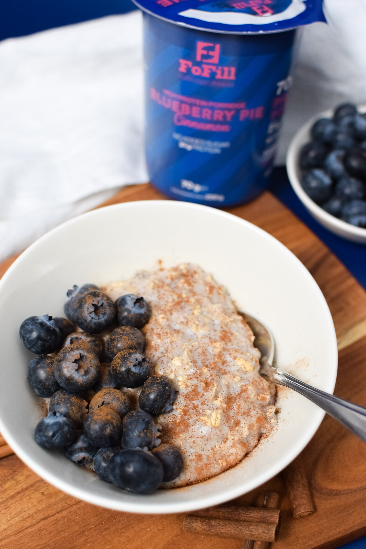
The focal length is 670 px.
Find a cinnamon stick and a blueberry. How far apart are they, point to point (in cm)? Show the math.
Cinnamon stick: at (230, 528), depth ≈ 27.0 cm
Blueberry: at (135, 471), depth ≈ 24.3 cm
Difference in the image plane ≈ 4.8 cm
Depth difference = 27.0 - 24.3 = 2.7 cm
Total distance = sqrt(difference in the image plane^2 + depth difference^2) = sqrt(4.8^2 + 2.7^2) = 5.5 cm
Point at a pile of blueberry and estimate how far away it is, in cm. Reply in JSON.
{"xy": [98, 389], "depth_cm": 28.7}
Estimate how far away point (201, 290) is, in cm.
32.5
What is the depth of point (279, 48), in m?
0.315
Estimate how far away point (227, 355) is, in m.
0.295
